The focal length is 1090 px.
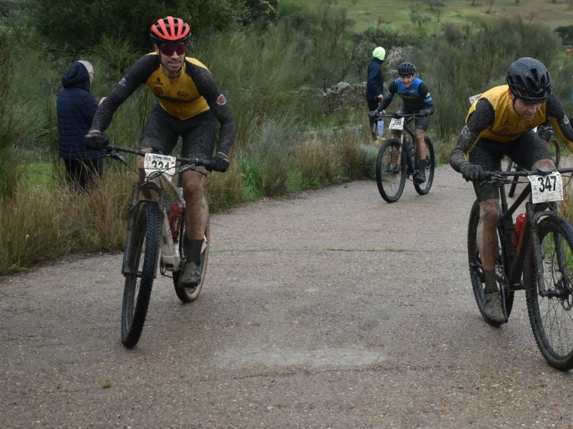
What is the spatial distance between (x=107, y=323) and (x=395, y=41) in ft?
118

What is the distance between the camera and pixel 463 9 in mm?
67859

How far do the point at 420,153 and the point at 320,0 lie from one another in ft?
149

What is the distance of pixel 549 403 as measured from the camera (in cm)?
574

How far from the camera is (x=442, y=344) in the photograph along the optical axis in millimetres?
6999

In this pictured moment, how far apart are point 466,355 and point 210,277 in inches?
124

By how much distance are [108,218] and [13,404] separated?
4910 mm

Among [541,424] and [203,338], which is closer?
[541,424]

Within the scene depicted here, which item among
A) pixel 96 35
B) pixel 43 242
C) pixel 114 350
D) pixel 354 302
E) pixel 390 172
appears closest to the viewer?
pixel 114 350

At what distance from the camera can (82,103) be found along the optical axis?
11.9m

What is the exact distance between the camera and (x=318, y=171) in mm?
16583

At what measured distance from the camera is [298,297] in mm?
8474

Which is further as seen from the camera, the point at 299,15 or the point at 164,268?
the point at 299,15

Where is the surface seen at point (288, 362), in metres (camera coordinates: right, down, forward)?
(0.02, 0.90, 6.67)

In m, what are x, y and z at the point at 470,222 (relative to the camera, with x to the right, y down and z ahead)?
(1.27, 0.06, 7.48)

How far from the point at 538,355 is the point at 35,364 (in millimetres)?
3042

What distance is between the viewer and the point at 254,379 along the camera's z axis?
250 inches

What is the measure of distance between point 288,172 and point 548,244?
381 inches

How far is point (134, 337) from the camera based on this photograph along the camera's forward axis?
22.8ft

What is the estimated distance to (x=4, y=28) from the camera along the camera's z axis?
29851mm

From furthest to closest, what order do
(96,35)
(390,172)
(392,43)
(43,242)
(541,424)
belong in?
(392,43)
(96,35)
(390,172)
(43,242)
(541,424)

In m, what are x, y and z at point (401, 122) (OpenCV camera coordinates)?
(1.51, -1.21, 14.30)

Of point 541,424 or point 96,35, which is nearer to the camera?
point 541,424
